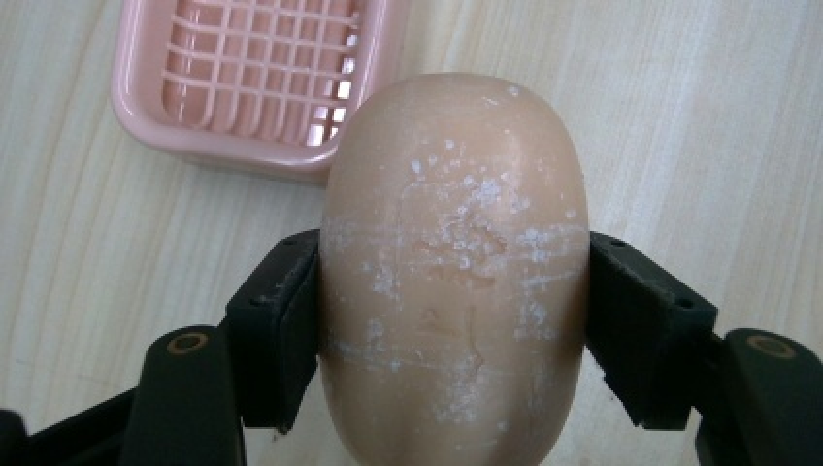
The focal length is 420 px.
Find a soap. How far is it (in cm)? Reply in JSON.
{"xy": [453, 263], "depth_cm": 7.3}
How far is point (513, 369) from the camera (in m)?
0.075
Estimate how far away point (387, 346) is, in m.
0.075
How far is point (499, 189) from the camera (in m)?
0.074
